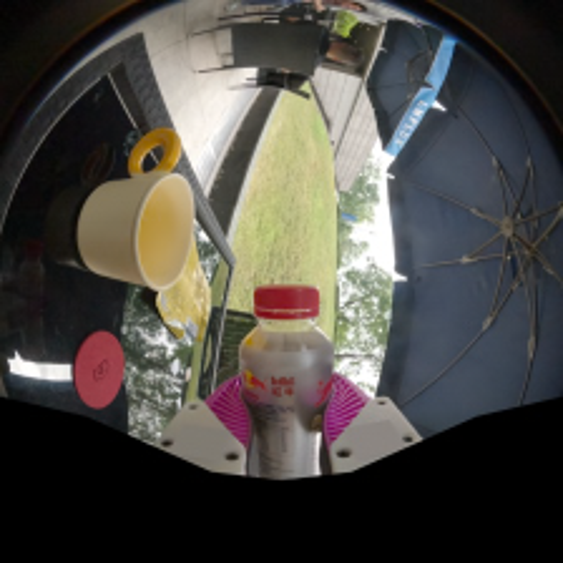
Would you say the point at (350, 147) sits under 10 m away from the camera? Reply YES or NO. YES.
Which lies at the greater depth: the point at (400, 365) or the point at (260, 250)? point at (260, 250)
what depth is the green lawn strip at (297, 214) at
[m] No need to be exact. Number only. 4.1
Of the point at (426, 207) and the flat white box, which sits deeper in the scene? No flat white box in this image.
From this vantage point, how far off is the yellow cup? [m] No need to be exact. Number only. 0.1
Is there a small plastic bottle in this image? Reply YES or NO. YES.
